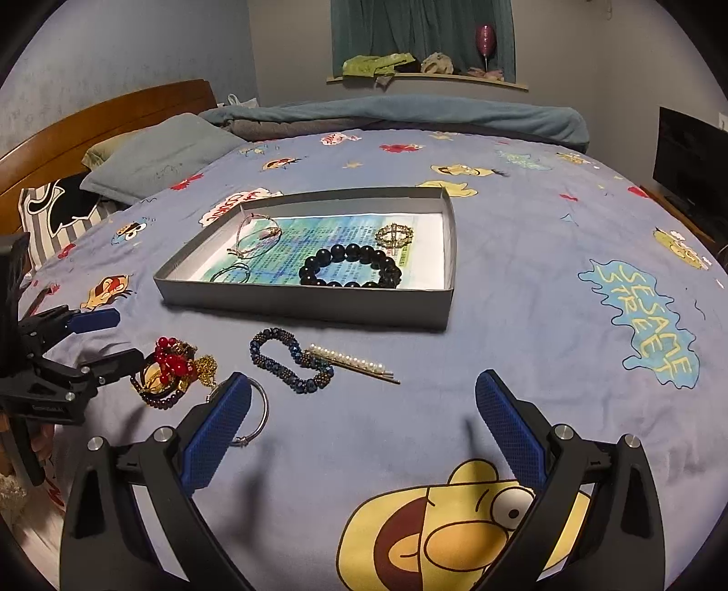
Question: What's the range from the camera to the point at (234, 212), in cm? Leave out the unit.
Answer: 36.4

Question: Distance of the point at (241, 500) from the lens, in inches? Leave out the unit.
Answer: 4.2

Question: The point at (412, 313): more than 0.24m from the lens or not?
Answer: no

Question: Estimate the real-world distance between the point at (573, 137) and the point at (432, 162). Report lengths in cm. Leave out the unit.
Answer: 80.7

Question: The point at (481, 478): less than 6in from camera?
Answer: yes

